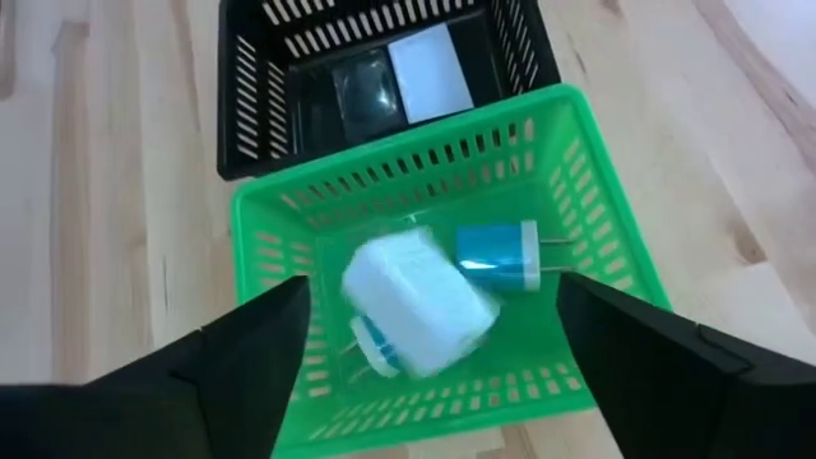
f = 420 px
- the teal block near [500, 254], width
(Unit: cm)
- 3.4cm
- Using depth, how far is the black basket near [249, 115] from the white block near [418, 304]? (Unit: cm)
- 13.5cm
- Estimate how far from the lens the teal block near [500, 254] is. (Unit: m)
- 0.172m
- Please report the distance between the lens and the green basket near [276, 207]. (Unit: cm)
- 19.4cm
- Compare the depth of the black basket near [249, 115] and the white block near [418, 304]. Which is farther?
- the black basket
